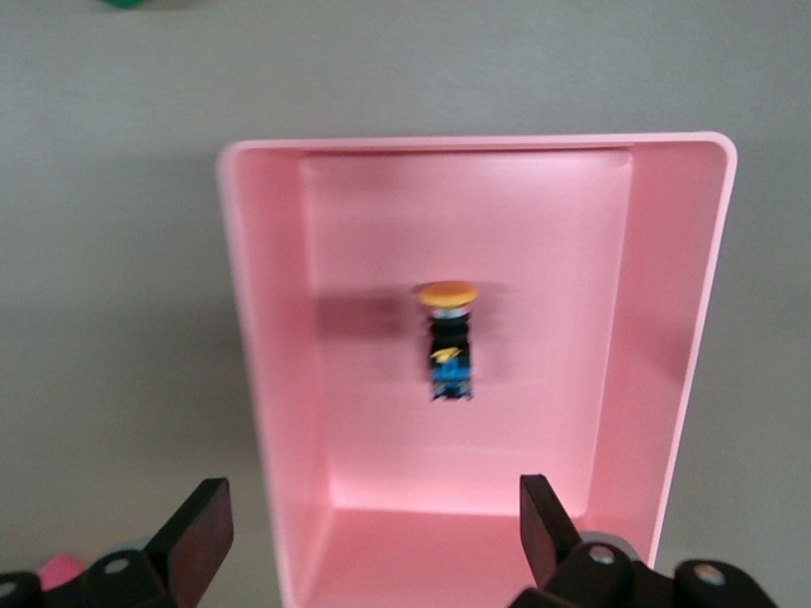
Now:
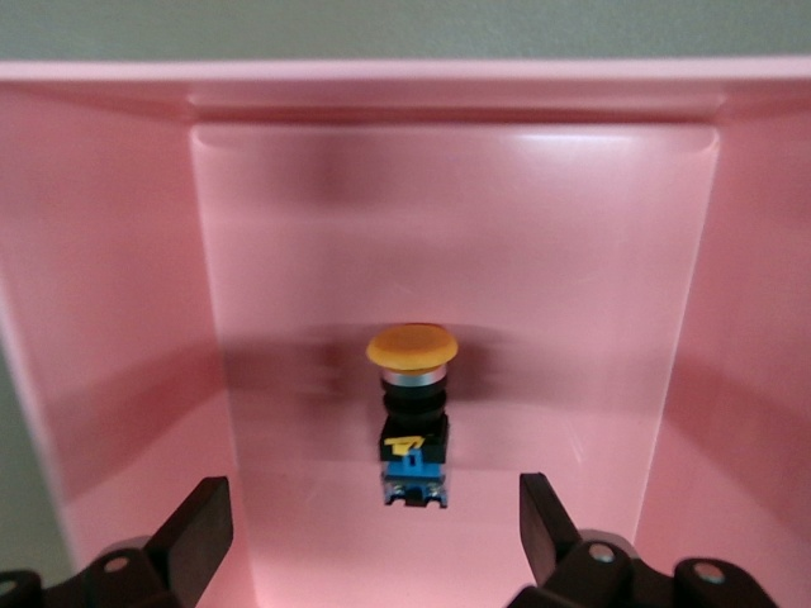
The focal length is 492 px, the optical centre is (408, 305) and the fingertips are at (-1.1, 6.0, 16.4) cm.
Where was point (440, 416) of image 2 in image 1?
[465, 340]
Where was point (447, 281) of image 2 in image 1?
[467, 253]
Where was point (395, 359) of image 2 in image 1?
[438, 300]
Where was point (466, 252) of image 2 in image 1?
[479, 234]
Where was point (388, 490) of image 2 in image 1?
[433, 390]
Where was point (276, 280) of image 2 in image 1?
[355, 253]
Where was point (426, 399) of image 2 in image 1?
[458, 326]
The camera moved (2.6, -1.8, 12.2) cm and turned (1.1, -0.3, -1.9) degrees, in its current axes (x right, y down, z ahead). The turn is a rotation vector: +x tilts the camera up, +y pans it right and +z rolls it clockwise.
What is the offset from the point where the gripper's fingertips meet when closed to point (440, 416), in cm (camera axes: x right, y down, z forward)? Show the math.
Match in image 1: (465, 340)
Lens distortion: small
With the camera's turn undone = (465, 340) rotated by (-1.1, 0.3, 1.9) degrees = (466, 351)
Parallax in y = 351 − 416 = -65 px
Pixels from centre = 351 − 305 = 46 px
Depth = (focal length × move down − pixels from centre × move ahead) / parallax = (492 × (-1.8) − 46 × 12.2) / (-65) = (-885.6 − 561.2) / (-65) = -1446.8 / (-65) = 22.3 cm
Right of the camera = (x − centre x) × depth / focal length = (440 − 408) × 22.3 / 492 = 1.5 cm
Down from the camera = (y − centre y) × depth / focal length = (416 − 305) × 22.3 / 492 = 5.0 cm
Offset = (right, down, depth) − fingertips = (1.5, 5.0, 22.3) − (-1.1, 6.0, 16.4) = (2.6, -1.0, 5.9) cm
Would closing now pinch that exact spot? no
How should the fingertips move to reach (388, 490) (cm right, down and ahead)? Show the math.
Match in image 1: (433, 390)
Lens distortion: small
With the camera's turn undone = (433, 390) rotated by (-1.1, 0.3, 1.9) degrees = (433, 401)
Parallax in y = 401 − 490 = -89 px
Pixels from centre = 401 − 305 = 96 px
Depth = (focal length × move down − pixels from centre × move ahead) / parallax = (492 × (-1.8) − 96 × 12.2) / (-89) = (-885.6 − 1171.2) / (-89) = -2056.8 / (-89) = 23.1 cm
Right of the camera = (x − centre x) × depth / focal length = (388 − 408) × 23.1 / 492 = -0.9 cm
Down from the camera = (y − centre y) × depth / focal length = (490 − 305) × 23.1 / 492 = 8.7 cm
Offset = (right, down, depth) − fingertips = (-0.9, 8.7, 23.1) − (-1.1, 6.0, 16.4) = (0.2, 2.7, 6.7) cm
Would closing now pinch that exact spot? no
